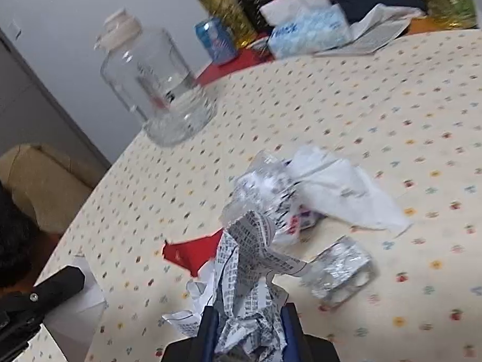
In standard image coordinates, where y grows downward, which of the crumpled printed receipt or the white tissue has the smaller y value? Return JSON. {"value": "the white tissue"}
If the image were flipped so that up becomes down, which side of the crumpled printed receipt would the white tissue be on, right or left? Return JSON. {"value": "right"}
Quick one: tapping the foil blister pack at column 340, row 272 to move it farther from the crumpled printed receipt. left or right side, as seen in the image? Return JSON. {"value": "left"}
